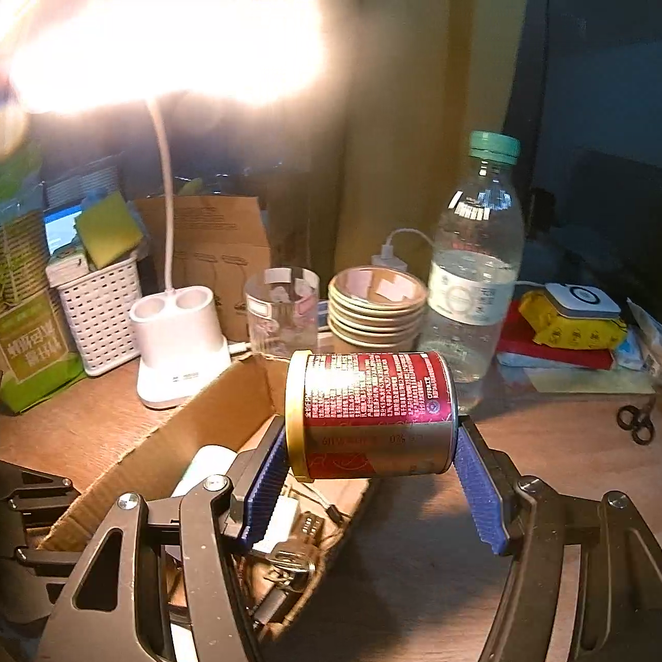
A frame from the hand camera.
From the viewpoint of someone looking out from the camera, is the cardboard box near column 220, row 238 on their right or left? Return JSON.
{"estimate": "left"}
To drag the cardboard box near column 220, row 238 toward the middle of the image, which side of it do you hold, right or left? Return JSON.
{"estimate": "right"}
